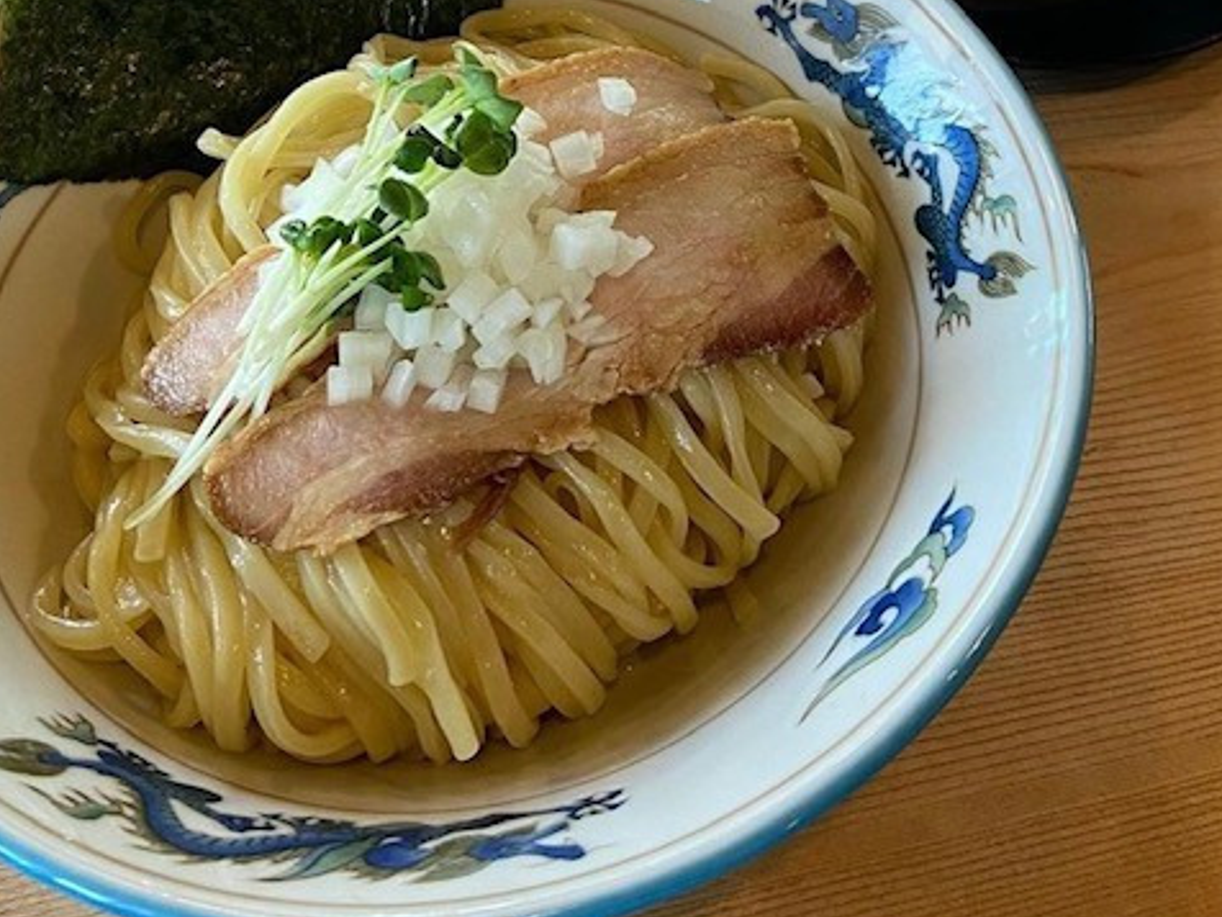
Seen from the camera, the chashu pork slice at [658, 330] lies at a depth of 43.0 centimeters.
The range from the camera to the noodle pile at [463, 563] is 42.6 centimeters.
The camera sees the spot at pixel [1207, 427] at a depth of 47.7 centimeters.
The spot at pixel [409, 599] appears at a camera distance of 41.9 centimeters.
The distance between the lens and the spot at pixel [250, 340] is 41.6 centimeters.
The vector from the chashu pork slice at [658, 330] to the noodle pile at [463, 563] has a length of 5.5 centimeters.
